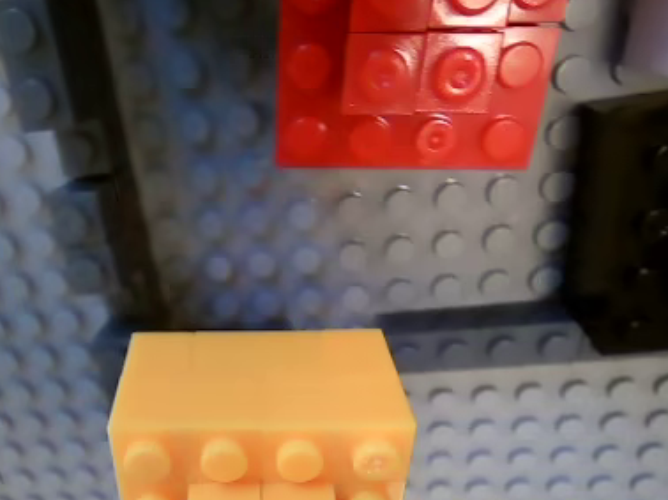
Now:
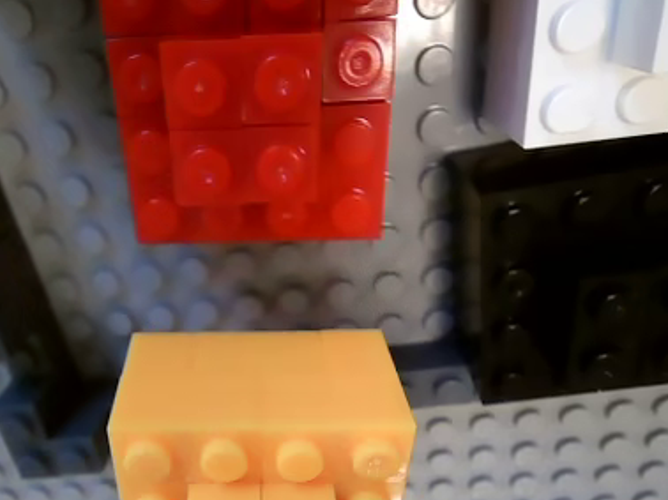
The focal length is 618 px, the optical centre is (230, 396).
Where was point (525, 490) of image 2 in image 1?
[609, 463]
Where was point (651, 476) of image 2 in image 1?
out of view
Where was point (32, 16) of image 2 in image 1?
out of view
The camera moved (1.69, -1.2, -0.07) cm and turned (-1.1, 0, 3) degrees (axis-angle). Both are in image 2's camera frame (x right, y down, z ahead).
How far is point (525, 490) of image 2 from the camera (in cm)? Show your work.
In image 1: (609, 463)
Lens distortion: small
Without the rotation = (609, 463) rotated by (1.1, 0, -3) degrees = (611, 431)
Parallax in x = 611 - 525 = 86 px
Pixels from centre = 611 - 230 = 381 px
Depth = (focal length · move right - pixels from centre · move ahead) / parallax = (618 · 1.69 - 381 · (-0.07)) / 86 = (1044.42 - (-26.67)) / 86 = 1071.09 / 86 = 12.5 cm
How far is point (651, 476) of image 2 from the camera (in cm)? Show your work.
In image 1: out of view, so can't triangulate
Depth by eye ≈ 12.1 cm
